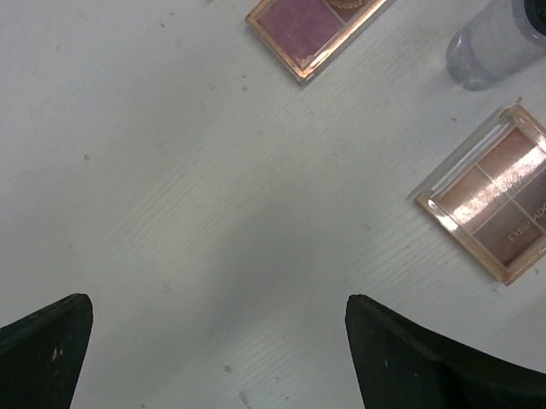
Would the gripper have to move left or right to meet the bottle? right
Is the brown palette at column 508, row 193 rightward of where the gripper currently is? yes
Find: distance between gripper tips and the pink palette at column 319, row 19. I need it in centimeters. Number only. 16.7
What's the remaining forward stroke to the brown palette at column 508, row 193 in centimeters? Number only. 8.4
